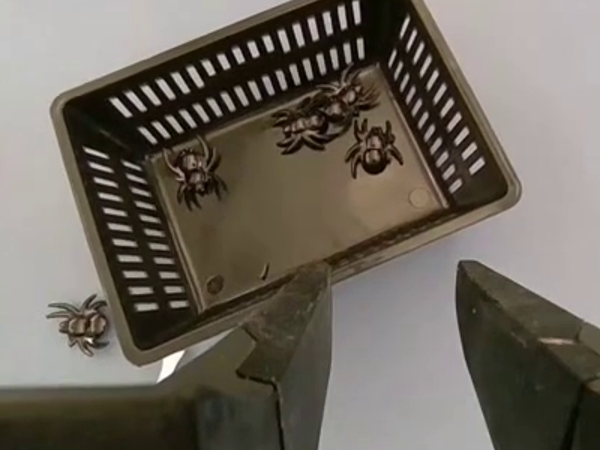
Looking at this image, is the gripper to the left of the basket at (281, 149)? Write 1 for yes and 0 for no.
0
Across the image, toward the dark plastic spider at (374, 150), which way does the basket at (281, 149) need to go? Left or right?
right
Does moving the gripper forward 0.08 metres result in the fingertips passing the basket at (281, 149)? Write 1 for yes and 0 for no.
0
